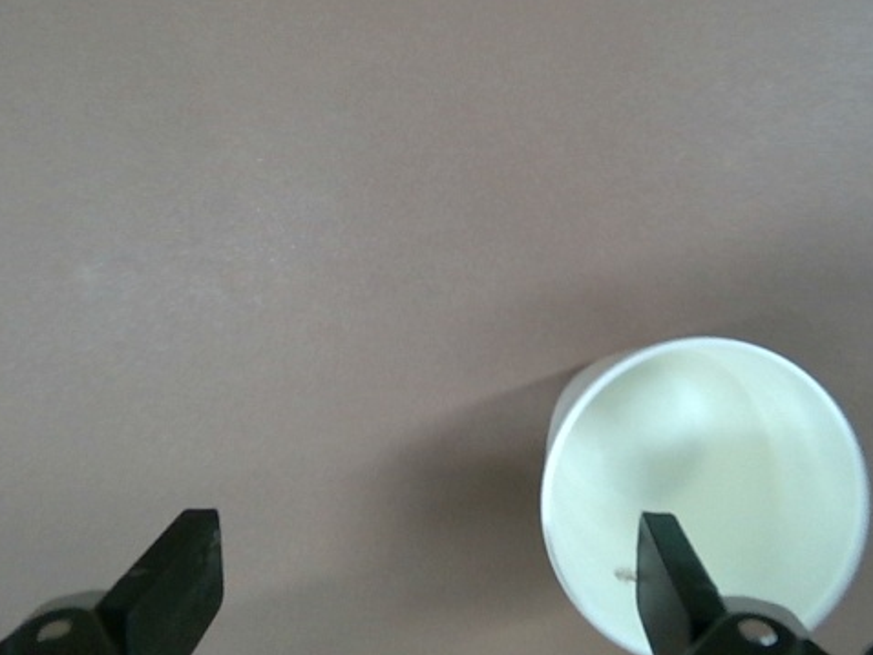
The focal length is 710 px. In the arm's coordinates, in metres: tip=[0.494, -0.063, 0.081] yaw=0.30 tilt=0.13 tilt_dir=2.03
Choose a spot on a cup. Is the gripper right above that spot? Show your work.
Cup: at (713, 431)
Where the gripper would land: (450, 468)
Gap right in the image ≈ 0.089 m
Gap up in the image ≈ 0.013 m
Image right, in the arm's axes = (cos(yaw), sin(yaw)) = (cos(0.30), sin(0.30)) = (0.955, 0.296)
Image up, in the arm's axes = (-sin(yaw), cos(yaw)) = (-0.296, 0.955)
Move = gap right * image right + gap up * image up = 0.089 * (0.955, 0.296) + 0.013 * (-0.296, 0.955) = (0.081, 0.039) m
New position = tip + move = (0.494, -0.063) + (0.081, 0.039) = (0.575, -0.024) m
Length of the move = sqrt(0.081^2 + 0.039^2) = 0.090 m
Lined up (within 0.02 m)? 0.090 >= 0.02, so no
